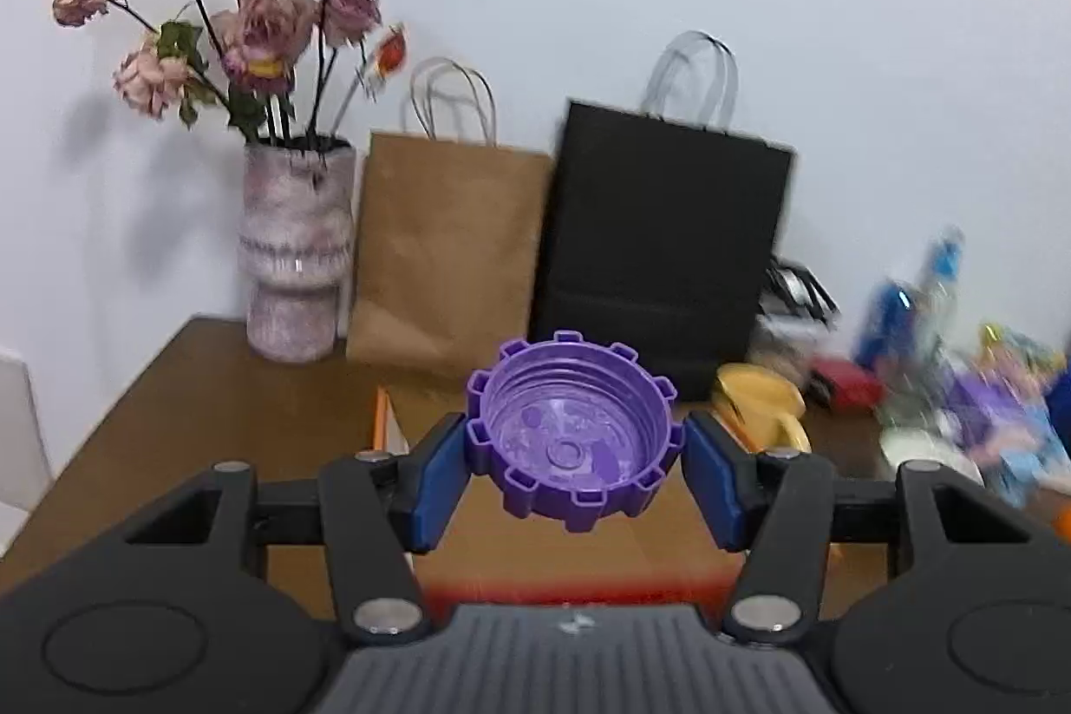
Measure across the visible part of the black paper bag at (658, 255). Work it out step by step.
True size ≈ 26.0 cm
Edges: (541, 227), (766, 281)
Apparent size = sqrt((766 - 541)^2 + (281 - 227)^2) = 231 px
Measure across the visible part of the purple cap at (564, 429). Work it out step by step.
True size ≈ 4.8 cm
Edges: (466, 402), (675, 460)
Apparent size = sqrt((675 - 466)^2 + (460 - 402)^2) = 217 px
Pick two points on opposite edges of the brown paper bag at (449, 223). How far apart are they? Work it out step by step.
True size ≈ 34.6 cm
Edges: (426, 371), (473, 71)
Apparent size = sqrt((473 - 426)^2 + (371 - 71)^2) = 304 px
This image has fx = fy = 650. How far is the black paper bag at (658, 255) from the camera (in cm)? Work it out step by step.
Depth = focal length * true size / apparent size = 650 * 26.0 / 231 = 73.2 cm
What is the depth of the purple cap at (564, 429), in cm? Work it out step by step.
Depth = focal length * true size / apparent size = 650 * 4.8 / 217 = 14.4 cm
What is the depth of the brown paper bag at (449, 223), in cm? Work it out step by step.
Depth = focal length * true size / apparent size = 650 * 34.6 / 304 = 74.0 cm
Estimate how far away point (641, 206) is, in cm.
67.7
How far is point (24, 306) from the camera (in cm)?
69.9
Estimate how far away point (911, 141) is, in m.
0.813
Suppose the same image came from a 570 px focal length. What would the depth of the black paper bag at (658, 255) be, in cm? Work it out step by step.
Depth = focal length * true size / apparent size = 570 * 26.0 / 231 = 64.2 cm
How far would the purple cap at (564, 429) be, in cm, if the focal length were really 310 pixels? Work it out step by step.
Depth = focal length * true size / apparent size = 310 * 4.8 / 217 = 6.9 cm
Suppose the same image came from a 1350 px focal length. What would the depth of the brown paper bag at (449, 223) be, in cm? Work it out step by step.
Depth = focal length * true size / apparent size = 1350 * 34.6 / 304 = 153.7 cm
